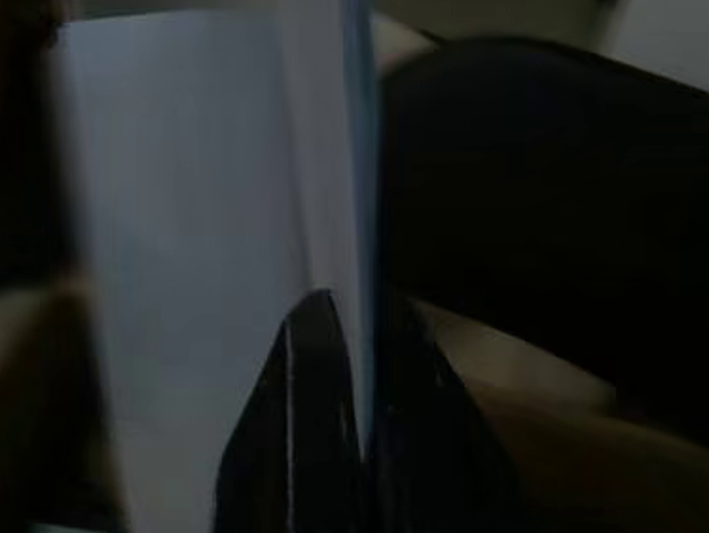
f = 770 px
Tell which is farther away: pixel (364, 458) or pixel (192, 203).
Pixel (192, 203).
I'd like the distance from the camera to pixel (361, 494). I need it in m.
Around 0.070 metres.
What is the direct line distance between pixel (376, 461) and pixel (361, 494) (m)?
Around 0.004 metres.
